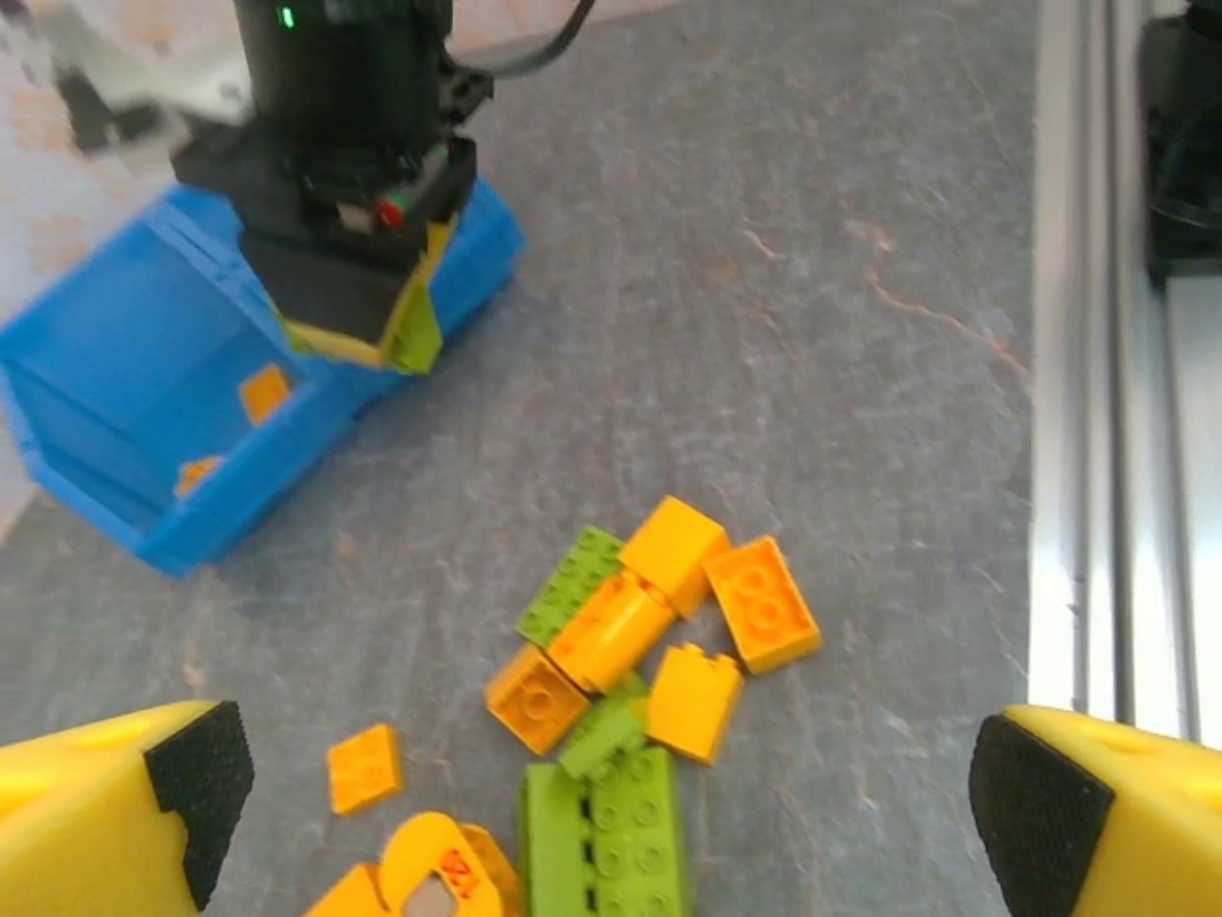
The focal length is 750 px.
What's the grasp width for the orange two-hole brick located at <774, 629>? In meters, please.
0.033 meters
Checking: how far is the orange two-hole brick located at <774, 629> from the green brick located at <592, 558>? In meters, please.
0.099 meters
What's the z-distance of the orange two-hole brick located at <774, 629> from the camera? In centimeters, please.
30.7 centimeters
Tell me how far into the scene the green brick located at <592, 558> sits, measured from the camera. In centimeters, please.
36.8 centimeters
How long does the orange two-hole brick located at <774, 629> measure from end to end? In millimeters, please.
51 millimeters
